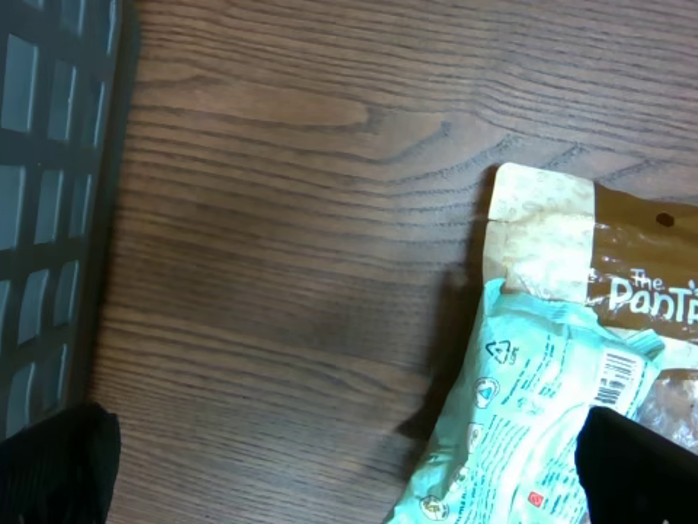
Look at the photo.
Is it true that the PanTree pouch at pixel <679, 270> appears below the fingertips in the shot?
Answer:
no
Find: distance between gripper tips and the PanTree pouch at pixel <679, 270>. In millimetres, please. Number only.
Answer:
178
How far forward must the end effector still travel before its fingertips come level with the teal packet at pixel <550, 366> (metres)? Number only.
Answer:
0.074
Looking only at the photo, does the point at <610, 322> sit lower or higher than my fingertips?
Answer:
higher
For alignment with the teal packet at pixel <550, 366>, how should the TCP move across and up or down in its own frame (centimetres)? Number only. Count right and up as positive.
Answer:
+8.2, -4.2
